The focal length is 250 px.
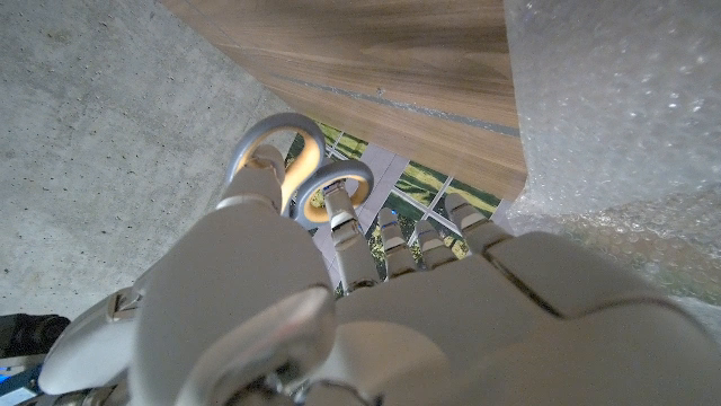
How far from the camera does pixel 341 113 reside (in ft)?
1.970

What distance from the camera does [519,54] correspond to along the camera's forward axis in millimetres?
152

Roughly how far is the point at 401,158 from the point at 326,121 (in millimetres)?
293

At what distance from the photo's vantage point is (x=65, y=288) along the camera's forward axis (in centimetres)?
70.3

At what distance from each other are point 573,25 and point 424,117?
237 millimetres

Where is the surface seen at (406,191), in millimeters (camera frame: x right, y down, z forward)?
(127, -42, 624)

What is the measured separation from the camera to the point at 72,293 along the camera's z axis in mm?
719

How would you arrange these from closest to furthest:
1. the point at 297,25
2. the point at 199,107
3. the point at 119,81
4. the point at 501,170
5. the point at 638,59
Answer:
the point at 638,59, the point at 297,25, the point at 501,170, the point at 119,81, the point at 199,107

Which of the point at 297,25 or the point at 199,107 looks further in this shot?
the point at 199,107

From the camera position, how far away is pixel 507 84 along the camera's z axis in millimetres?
205

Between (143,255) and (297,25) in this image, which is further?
(143,255)

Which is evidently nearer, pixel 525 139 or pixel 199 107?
pixel 525 139

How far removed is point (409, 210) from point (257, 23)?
444mm

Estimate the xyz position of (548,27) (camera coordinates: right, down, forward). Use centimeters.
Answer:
(10.0, -8.6, 13.0)

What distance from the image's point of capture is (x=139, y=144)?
27.24 inches

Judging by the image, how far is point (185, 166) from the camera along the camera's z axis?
0.786 m

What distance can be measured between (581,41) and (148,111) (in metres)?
0.885

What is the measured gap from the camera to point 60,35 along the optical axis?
0.537m

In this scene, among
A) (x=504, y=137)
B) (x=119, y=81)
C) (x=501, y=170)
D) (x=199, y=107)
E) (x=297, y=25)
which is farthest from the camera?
(x=199, y=107)

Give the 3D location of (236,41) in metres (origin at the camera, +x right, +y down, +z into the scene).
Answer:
(-0.263, -0.341, 0.555)

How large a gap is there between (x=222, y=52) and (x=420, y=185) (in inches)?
26.59

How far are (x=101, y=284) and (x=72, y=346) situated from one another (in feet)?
2.921

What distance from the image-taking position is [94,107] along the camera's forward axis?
60.9cm
